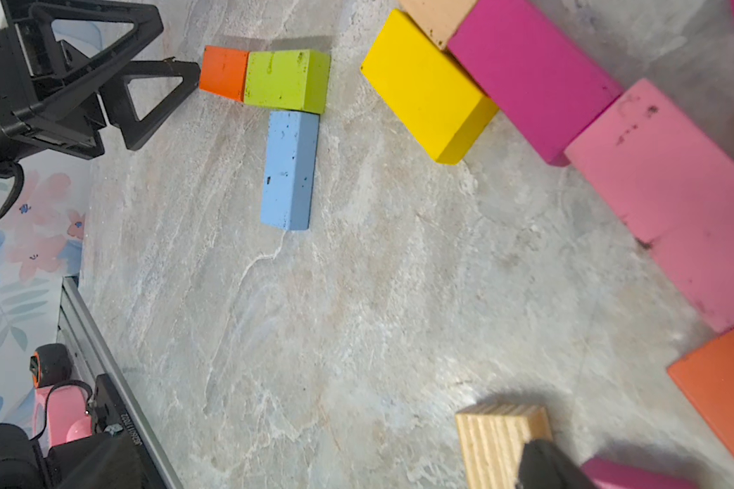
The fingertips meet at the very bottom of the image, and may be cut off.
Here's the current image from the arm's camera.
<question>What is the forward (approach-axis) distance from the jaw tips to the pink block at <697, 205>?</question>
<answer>Estimated 4.8 cm.</answer>
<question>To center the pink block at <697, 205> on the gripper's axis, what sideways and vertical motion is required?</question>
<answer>Move 9.4 cm right and 3.1 cm up.</answer>
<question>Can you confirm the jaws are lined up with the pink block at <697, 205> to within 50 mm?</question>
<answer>no</answer>
